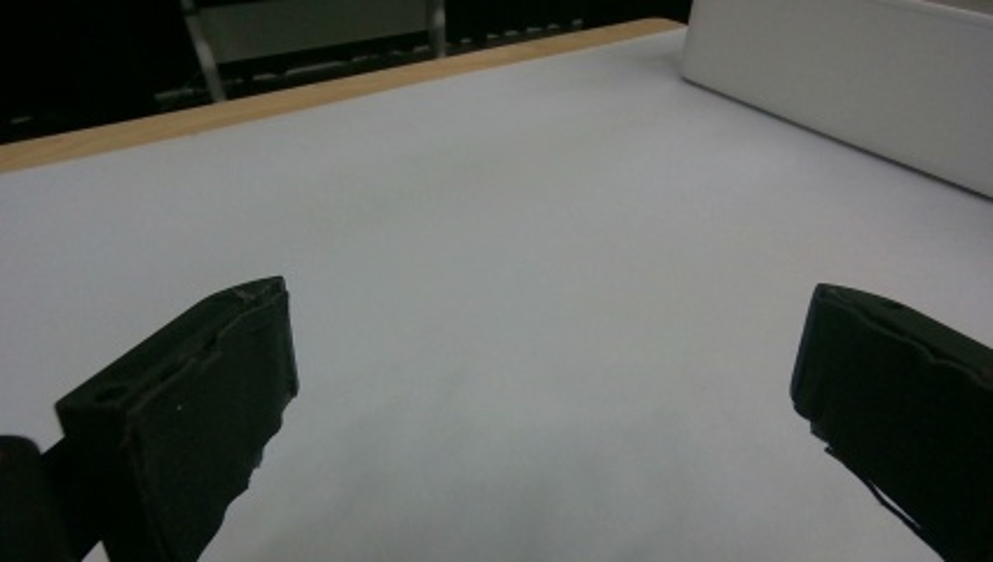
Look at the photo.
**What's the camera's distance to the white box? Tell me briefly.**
Looks like 32.3 cm.

